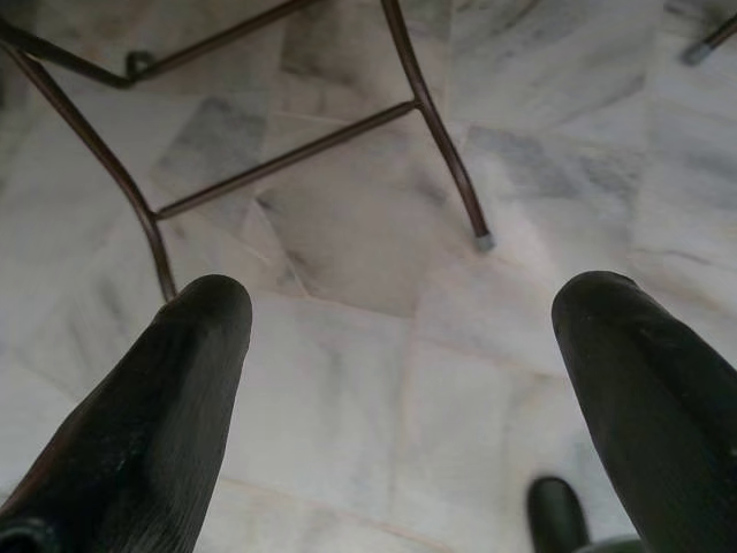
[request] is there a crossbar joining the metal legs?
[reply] yes, there is
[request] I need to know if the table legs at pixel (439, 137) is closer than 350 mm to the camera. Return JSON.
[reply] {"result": false}
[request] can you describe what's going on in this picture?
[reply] it's a view looking down at a pale tiled floor, with two dark gripper fingers reaching in from the bottom corners. brown metal furniture legs stand near the top, and a dark rounded object pokes in at the bottom edge. nothing is held between the fingers.
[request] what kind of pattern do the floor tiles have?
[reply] they have a marble-like pattern with cloudy grey streaks and patches.
